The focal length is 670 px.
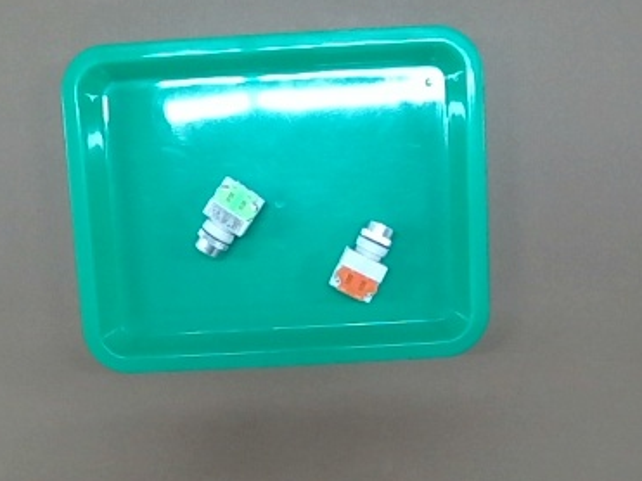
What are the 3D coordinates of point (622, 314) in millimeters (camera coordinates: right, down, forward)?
(257, 63, 576)

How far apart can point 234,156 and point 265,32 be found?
10.4 cm

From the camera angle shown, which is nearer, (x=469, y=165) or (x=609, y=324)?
(x=469, y=165)

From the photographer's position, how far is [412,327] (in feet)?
1.863

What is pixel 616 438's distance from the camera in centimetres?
58.6

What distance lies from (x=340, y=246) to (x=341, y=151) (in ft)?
0.260

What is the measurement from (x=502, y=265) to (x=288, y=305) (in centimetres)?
18.5

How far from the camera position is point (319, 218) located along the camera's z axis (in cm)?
56.4

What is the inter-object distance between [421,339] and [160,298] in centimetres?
22.2

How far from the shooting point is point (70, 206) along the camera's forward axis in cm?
55.9

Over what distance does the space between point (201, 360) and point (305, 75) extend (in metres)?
0.249

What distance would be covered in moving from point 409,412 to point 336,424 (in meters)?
0.064

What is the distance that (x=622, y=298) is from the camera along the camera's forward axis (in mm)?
575

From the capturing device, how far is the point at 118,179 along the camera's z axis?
557 mm

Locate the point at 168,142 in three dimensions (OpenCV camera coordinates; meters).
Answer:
(-0.127, -0.081, 0.556)

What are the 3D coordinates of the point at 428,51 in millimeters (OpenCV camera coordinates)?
(85, -151, 542)

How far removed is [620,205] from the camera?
1.864 ft

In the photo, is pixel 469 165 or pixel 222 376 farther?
pixel 222 376

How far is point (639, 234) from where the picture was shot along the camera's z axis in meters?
0.571

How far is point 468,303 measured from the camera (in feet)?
1.810

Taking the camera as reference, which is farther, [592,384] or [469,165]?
[592,384]
